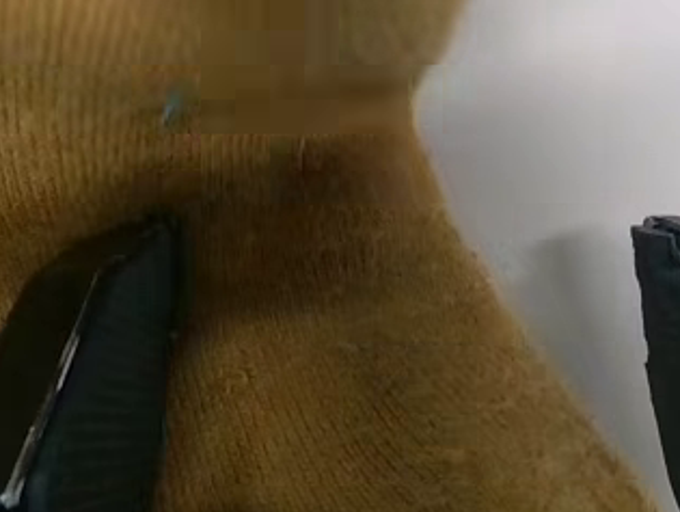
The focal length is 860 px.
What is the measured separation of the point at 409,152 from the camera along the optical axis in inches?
4.20

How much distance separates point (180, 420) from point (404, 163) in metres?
0.040

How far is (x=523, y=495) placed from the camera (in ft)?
0.300

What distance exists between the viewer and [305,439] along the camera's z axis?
0.093 meters

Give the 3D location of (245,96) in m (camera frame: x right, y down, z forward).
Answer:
(-0.011, -0.018, 0.095)

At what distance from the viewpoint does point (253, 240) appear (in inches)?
3.94

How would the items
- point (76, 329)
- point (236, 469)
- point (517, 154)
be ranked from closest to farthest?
point (76, 329) → point (236, 469) → point (517, 154)

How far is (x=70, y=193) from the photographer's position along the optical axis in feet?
0.300

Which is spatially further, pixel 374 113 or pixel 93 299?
pixel 374 113

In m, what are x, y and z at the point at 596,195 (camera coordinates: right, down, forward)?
(0.037, -0.009, 0.123)

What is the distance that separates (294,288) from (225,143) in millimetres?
19

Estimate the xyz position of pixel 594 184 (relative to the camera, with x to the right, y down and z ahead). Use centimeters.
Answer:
(3.7, -1.0, 12.4)

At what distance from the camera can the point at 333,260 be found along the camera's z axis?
0.332ft

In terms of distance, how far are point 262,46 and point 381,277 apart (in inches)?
1.19

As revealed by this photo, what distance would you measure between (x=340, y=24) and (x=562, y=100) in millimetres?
49

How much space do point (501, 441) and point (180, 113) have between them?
5.0 cm

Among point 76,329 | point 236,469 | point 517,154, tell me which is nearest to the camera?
point 76,329

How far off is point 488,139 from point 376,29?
28 mm

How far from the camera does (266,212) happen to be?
0.101 meters

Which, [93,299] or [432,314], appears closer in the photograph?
[93,299]

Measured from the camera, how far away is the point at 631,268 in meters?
0.120

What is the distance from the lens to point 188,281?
9.7 centimetres

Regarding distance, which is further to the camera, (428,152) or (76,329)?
(428,152)
